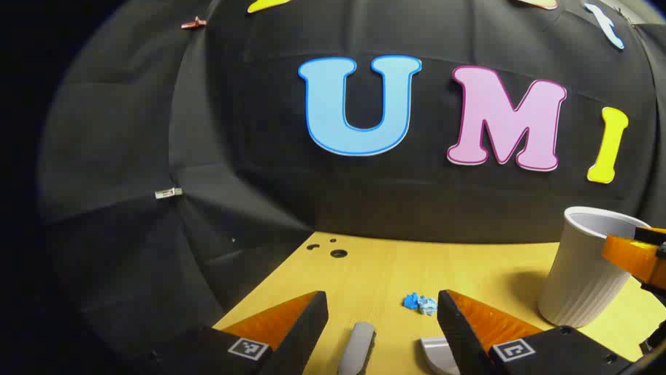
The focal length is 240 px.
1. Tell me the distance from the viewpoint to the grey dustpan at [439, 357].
~262 mm
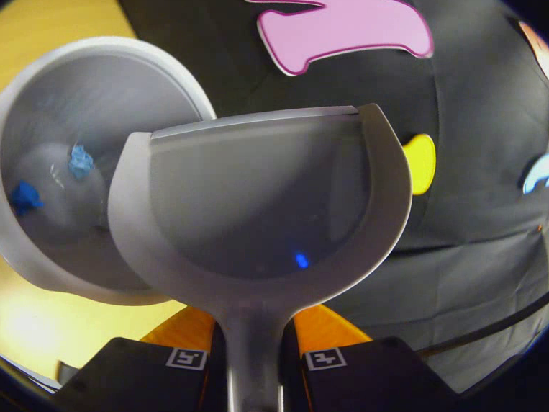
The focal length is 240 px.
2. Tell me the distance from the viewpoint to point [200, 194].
~161 mm
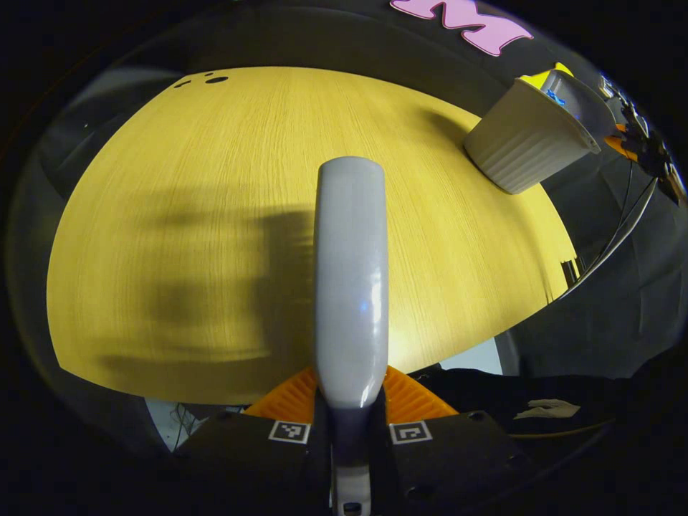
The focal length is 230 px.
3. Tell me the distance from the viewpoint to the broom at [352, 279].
~95 mm
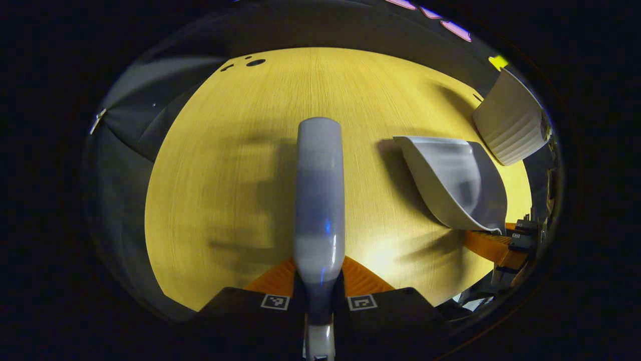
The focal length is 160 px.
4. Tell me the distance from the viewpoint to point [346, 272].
~95 mm
